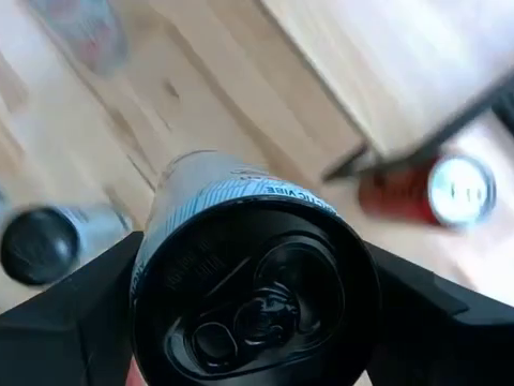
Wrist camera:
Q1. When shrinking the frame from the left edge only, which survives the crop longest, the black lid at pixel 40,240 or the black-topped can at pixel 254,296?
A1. the black-topped can

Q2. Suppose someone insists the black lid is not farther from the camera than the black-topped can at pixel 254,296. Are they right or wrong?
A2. wrong

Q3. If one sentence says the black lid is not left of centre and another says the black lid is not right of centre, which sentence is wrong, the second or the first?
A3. the first

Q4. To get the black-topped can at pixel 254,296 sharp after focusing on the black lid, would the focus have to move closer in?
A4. yes

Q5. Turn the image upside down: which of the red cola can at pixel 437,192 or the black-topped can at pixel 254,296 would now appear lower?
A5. the red cola can

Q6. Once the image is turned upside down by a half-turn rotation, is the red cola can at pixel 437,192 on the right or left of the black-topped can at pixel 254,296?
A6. left

